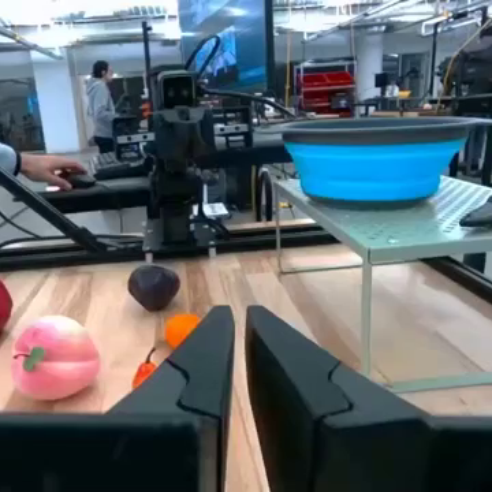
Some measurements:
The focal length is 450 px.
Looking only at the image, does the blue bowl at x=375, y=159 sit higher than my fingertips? yes
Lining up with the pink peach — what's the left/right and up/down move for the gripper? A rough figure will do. left 13 centimeters; down 18 centimeters
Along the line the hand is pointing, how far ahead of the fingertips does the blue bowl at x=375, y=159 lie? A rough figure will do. approximately 31 centimeters
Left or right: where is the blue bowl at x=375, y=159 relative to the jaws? right
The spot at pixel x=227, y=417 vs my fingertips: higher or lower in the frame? lower
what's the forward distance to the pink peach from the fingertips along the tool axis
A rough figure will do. approximately 23 centimeters
